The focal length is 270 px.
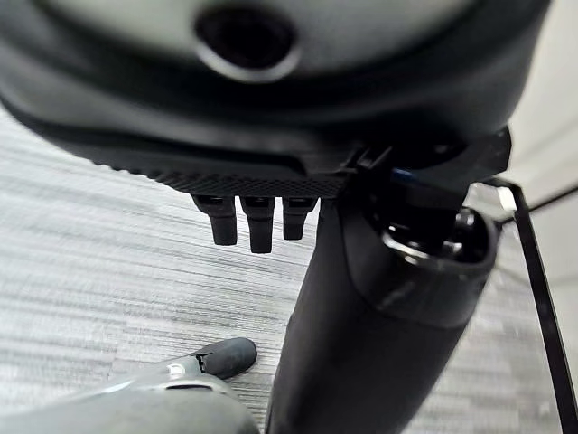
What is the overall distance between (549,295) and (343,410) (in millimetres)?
1005

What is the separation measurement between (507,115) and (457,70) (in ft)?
0.07

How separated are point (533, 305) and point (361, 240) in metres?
0.96

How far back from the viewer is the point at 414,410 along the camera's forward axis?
0.273ft

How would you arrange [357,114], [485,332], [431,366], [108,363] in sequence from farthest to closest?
[485,332] > [108,363] > [431,366] > [357,114]

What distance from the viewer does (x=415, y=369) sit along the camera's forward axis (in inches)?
2.89

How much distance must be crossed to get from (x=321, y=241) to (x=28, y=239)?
719 millimetres

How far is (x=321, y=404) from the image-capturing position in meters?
0.09

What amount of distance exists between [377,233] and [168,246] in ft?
2.02

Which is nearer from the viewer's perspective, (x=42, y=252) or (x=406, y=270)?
(x=406, y=270)

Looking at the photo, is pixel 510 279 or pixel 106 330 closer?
pixel 106 330

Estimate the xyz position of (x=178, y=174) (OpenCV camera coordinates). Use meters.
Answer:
(-0.032, -0.014, 0.071)

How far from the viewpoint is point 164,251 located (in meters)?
0.59

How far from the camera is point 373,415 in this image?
8.3 cm

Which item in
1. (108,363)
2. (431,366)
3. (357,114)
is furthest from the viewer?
(108,363)

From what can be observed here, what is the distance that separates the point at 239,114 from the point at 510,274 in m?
0.96

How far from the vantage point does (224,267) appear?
610 millimetres

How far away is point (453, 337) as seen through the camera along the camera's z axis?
7.2 cm

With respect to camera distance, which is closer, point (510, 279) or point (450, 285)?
point (450, 285)

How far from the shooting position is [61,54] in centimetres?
4.3

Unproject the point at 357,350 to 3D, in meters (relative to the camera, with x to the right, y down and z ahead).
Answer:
(0.015, 0.034, 0.076)

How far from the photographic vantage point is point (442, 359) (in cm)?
7.5

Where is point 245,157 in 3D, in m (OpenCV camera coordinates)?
(-0.013, -0.016, 0.061)
